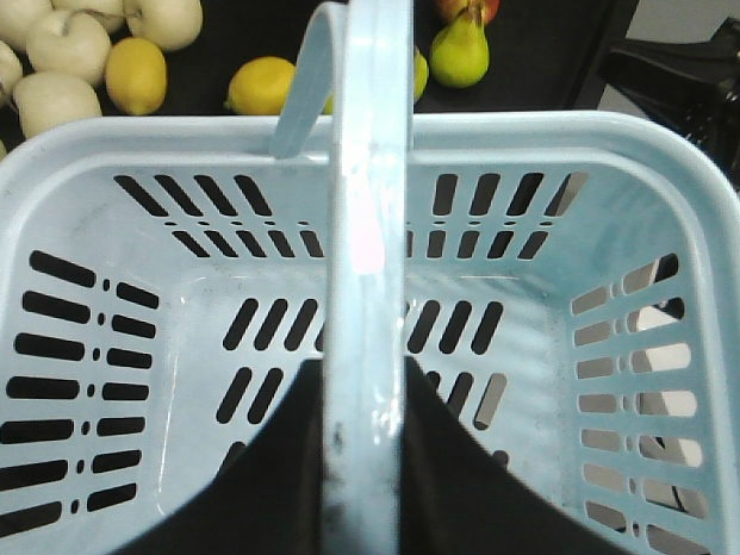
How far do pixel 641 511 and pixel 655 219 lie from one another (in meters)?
0.114

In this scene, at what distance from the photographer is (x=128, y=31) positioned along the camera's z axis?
652 mm

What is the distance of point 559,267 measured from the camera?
30.2 centimetres

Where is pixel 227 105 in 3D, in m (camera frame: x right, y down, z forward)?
(-0.152, -0.183, 0.619)

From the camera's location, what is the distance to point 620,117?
8.14 inches

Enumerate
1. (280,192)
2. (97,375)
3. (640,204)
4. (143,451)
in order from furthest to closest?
(143,451), (97,375), (280,192), (640,204)

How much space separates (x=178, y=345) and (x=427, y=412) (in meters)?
0.275

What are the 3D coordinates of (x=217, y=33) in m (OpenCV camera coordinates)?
(-0.182, -0.291, 0.691)

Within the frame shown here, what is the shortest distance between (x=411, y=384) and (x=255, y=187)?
173mm

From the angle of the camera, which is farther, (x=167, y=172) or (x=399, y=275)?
(x=167, y=172)

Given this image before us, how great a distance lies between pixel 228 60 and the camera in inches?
26.64

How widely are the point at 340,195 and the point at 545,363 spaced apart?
0.818ft

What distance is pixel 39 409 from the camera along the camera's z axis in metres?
0.239

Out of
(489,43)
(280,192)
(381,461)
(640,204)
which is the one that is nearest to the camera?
(381,461)

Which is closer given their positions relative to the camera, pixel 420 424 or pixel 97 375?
pixel 420 424

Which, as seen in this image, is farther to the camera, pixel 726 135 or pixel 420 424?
pixel 726 135

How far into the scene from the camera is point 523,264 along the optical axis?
12.54 inches

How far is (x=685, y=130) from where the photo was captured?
0.370 m

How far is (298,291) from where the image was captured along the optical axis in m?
0.343

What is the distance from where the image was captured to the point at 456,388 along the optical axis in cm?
32.7

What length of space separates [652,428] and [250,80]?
510 millimetres

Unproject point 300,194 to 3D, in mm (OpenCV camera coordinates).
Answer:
(-30, -36, 252)

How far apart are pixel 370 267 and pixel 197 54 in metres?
0.663
